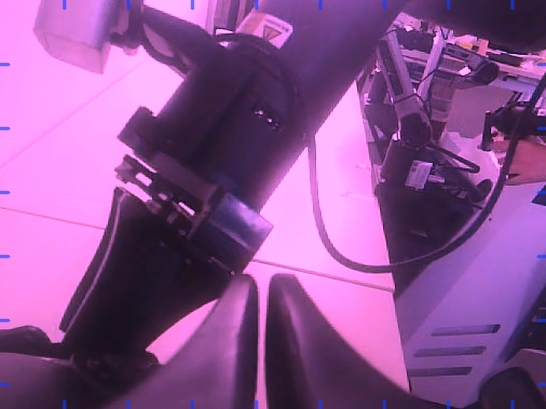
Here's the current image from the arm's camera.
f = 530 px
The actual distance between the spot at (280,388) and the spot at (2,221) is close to 793mm.
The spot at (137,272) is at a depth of 258mm.
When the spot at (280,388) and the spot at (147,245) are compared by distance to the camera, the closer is the spot at (280,388).
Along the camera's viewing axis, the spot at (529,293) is 1284mm out.
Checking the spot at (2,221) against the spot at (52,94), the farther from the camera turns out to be the spot at (52,94).
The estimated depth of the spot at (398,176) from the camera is 1061mm.
